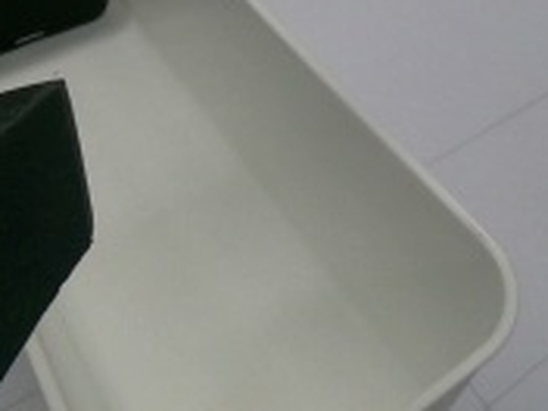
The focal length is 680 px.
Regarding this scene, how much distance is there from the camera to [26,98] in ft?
0.276

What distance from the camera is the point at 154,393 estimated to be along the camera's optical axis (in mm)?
237

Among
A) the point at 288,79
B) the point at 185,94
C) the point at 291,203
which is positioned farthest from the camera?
the point at 185,94

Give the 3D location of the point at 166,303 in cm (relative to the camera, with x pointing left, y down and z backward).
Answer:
(3.7, 3.5, -25.6)

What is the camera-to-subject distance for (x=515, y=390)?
231 mm

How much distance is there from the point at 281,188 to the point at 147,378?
0.081 m

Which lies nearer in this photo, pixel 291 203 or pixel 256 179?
pixel 291 203

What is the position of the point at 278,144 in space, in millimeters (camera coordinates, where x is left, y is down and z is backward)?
(-2, -22, -243)

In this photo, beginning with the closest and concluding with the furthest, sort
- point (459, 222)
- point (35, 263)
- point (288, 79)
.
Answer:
point (35, 263) → point (459, 222) → point (288, 79)

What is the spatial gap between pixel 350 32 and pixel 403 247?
0.590ft

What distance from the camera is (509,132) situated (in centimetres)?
29.8

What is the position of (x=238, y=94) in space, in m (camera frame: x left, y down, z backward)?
(0.013, -0.042, -0.256)

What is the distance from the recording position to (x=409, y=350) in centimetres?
21.8

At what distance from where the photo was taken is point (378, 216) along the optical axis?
197 millimetres

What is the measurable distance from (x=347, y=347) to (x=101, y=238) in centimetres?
10.3

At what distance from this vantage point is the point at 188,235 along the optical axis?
0.272 meters

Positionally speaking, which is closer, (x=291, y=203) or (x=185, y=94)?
(x=291, y=203)

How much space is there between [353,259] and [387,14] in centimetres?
17.2

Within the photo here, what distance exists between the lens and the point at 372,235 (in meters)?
0.207

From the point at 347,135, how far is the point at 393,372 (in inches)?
3.45

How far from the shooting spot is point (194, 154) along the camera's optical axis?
294mm

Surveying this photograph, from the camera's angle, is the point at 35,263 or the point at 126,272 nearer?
the point at 35,263

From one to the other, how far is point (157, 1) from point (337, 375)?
17.3cm
